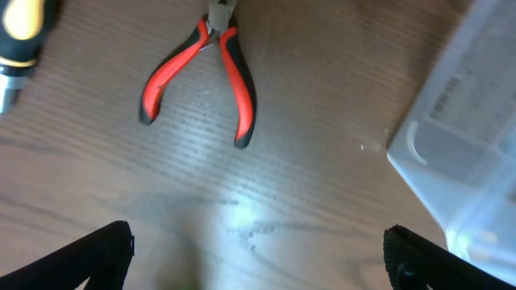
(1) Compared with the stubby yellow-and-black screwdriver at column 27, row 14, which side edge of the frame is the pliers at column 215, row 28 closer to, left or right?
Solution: Right.
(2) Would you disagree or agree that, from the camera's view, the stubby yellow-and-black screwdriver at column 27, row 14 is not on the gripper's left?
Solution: Disagree.
